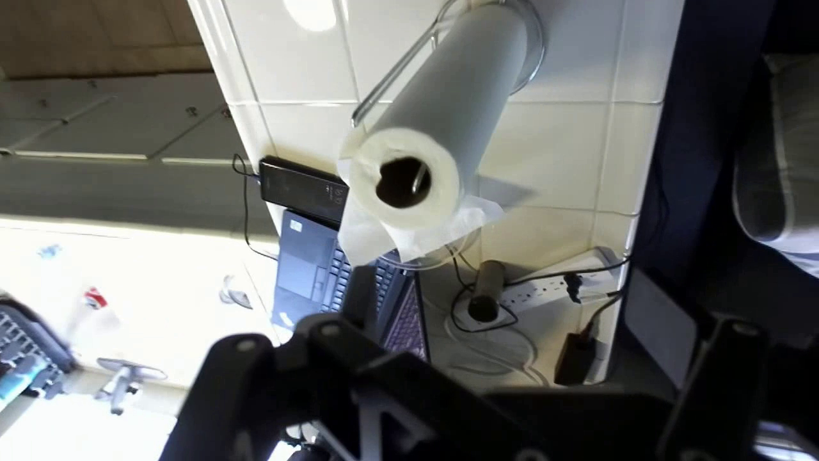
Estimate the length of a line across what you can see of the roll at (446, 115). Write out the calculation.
Actual size: about 7.4 cm
Endpoints: (405, 86), (487, 144)
Size in pixels = sqrt((487 - 405)^2 + (144 - 86)^2) = 100 px
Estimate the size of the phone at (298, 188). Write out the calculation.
Actual size: about 14.0 cm
Endpoints: (260, 176), (345, 203)
Size in pixels = sqrt((345 - 260)^2 + (203 - 176)^2) = 89 px
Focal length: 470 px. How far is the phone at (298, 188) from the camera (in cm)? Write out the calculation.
Depth = focal length * actual size / size in pixels = 470 * 14.0 / 89 = 73.9 cm
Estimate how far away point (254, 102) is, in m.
0.66
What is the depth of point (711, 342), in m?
0.11
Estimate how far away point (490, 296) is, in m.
0.67
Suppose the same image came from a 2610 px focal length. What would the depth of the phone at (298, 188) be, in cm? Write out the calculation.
Depth = focal length * actual size / size in pixels = 2610 * 14.0 / 89 = 410.6 cm
